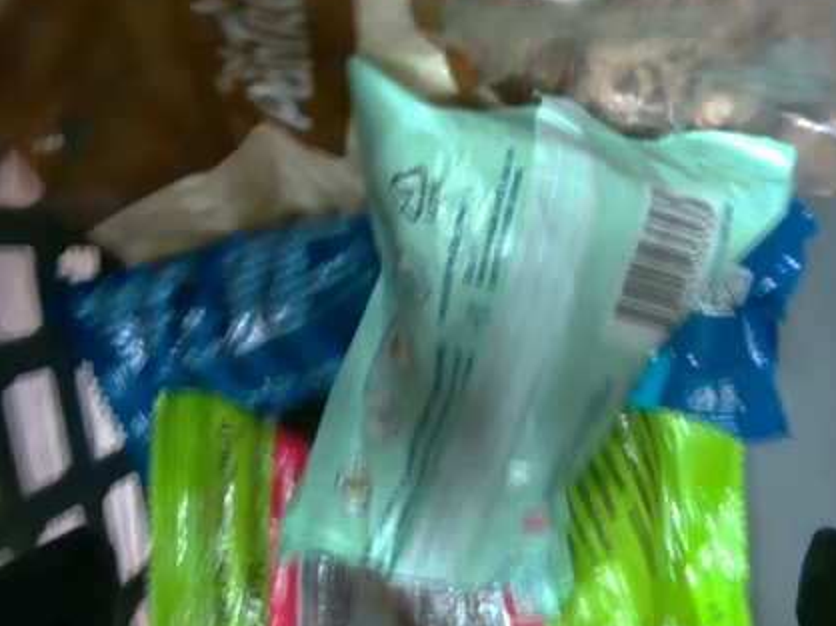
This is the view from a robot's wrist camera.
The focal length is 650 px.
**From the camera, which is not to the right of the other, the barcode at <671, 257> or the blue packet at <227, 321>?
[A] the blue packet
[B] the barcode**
A

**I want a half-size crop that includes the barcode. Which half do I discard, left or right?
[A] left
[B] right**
A

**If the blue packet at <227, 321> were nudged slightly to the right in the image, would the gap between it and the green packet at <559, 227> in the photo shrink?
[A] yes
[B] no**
A

